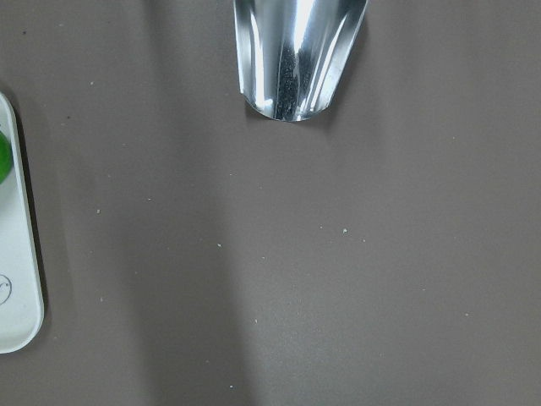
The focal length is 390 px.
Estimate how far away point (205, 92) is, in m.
0.316
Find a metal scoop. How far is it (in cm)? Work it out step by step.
Position in the image: (293, 42)
Edge pixels: (238, 60), (346, 60)
Size in pixels = 346 − 238 = 108 px
Physical size ≈ 8.0 cm
Depth = focal length × physical size / size in pixels = 390 × 8.0 / 108 = 28.9 cm
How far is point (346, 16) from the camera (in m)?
0.280
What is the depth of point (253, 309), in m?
0.328
